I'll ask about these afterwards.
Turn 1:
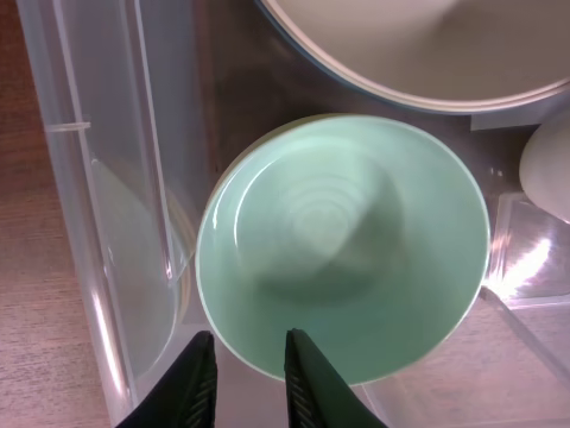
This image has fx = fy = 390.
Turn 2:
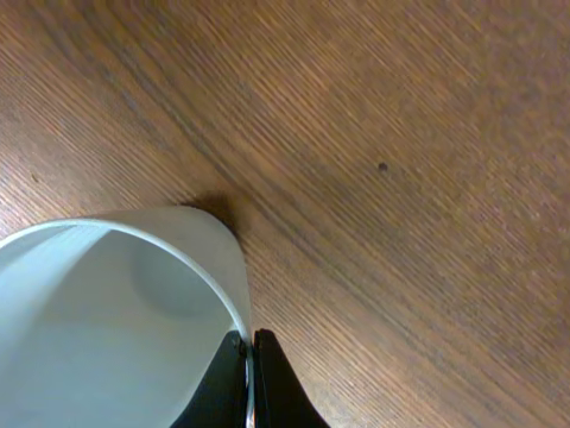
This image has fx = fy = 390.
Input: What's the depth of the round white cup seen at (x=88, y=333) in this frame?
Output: 5.2 inches
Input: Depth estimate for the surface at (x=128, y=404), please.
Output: 4.9 inches
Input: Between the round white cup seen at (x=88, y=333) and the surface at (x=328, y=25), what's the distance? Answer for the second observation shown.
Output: 6.1 inches
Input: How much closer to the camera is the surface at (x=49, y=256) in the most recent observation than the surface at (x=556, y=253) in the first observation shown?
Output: 5.3 inches
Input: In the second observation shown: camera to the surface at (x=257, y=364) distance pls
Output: 3.0 inches
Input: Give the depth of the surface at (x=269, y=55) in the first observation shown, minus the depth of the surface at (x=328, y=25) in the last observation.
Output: 1.4 inches
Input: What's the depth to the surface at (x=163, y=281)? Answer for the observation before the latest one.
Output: 9.0 inches
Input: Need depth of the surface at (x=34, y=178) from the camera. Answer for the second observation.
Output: 6.6 inches
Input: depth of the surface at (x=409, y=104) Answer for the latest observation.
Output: 6.6 inches
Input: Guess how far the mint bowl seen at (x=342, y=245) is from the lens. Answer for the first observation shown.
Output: 8.5 inches
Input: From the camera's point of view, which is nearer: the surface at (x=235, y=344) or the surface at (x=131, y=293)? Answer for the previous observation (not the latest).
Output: the surface at (x=235, y=344)
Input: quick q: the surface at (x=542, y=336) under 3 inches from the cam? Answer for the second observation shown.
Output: no
